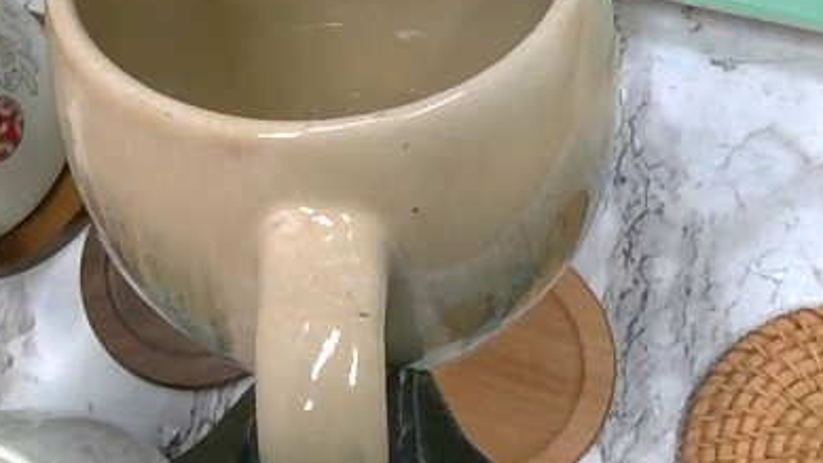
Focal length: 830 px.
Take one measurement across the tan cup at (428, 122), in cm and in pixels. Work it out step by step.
Actual size ≈ 8.9 cm
Edges: (125, 274), (611, 31)
Size in pixels = √((611 − 125)² + (274 − 31)²) = 543 px
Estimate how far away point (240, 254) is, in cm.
11.9
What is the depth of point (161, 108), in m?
0.110
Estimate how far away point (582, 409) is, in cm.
26.9
